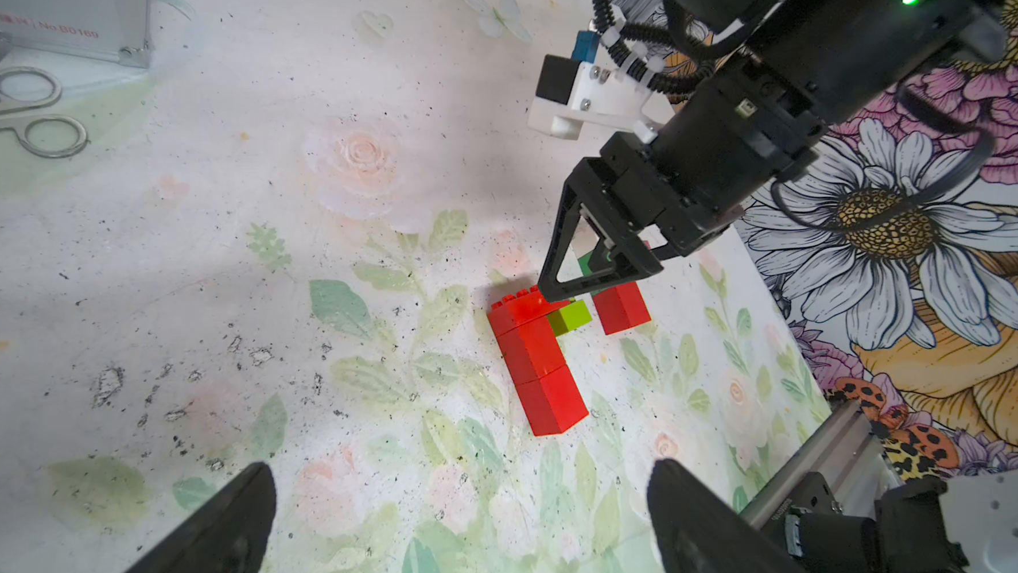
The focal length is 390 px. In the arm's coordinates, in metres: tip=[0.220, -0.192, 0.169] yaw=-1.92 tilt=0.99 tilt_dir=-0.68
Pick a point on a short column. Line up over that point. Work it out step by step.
Short column: at (537, 351)
Where the gripper would land: (340, 472)
Error right in the image ~ 0.129 m
Error up in the image ~ 0.076 m
Image right, in the arm's axes = (cos(yaw), sin(yaw)) = (cos(-1.92), sin(-1.92)) = (-0.342, -0.940)
Image up, in the arm's axes = (-sin(yaw), cos(yaw)) = (0.940, -0.342)
Move = error right * image right + error up * image up = 0.129 * (-0.342, -0.940) + 0.076 * (0.940, -0.342) = (0.027, -0.147) m
Target = tip + move = (0.220, -0.192) + (0.027, -0.147) = (0.247, -0.339) m
Length of the move = sqrt(0.027**2 + (-0.147)**2) = 0.149 m
Already lined up (within 0.02 m)? 0.149 >= 0.02, so no
